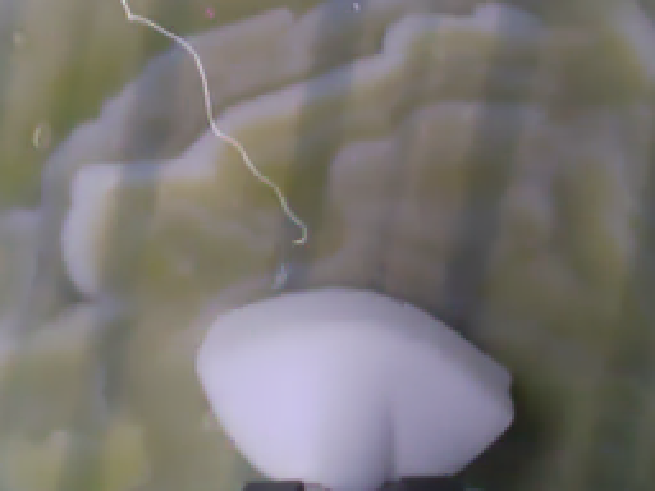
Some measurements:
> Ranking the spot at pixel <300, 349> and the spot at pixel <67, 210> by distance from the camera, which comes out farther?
It would be the spot at pixel <67, 210>.
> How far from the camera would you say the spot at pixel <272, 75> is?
Its depth is about 26.6cm.
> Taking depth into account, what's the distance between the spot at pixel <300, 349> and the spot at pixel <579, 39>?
That's roughly 10.3cm.
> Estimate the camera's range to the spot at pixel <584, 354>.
That's 26.2cm.
